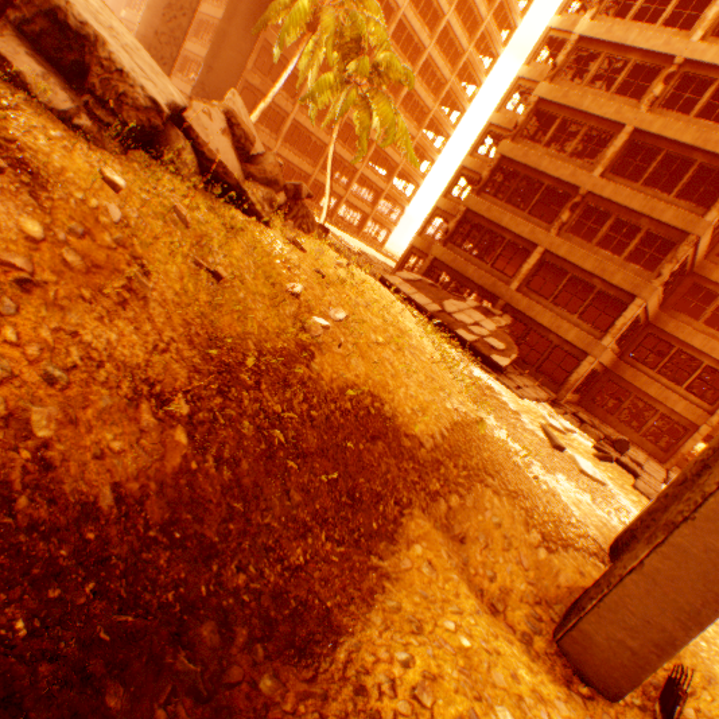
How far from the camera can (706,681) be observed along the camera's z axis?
7751 millimetres

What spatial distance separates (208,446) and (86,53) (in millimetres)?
5200

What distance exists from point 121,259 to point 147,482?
8.22 feet

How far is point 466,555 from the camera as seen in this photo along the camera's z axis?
312 inches

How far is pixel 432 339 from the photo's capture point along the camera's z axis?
1548 cm

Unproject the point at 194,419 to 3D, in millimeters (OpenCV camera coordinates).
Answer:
(-1911, 698, 4927)

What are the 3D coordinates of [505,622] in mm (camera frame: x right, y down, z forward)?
(2509, 4543, 7406)

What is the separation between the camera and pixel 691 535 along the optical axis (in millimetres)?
6280

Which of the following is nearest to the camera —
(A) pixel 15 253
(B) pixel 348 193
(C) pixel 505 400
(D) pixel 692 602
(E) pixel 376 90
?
(A) pixel 15 253

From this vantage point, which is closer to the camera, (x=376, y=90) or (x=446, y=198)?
(x=376, y=90)

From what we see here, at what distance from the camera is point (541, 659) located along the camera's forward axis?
704cm

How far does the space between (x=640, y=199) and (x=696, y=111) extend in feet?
12.9

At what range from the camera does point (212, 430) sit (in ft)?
16.8

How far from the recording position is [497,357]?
57.9ft

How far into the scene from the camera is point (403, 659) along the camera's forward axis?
515 centimetres

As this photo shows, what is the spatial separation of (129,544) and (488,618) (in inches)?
230

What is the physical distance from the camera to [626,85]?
22843mm

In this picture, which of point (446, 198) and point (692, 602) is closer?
point (692, 602)

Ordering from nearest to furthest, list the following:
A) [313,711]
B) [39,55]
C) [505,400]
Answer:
1. [313,711]
2. [39,55]
3. [505,400]

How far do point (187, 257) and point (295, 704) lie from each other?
531cm

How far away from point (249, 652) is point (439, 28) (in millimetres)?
49559

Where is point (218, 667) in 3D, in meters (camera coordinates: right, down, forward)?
(-1.36, 2.96, 4.06)

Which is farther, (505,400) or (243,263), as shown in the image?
(505,400)
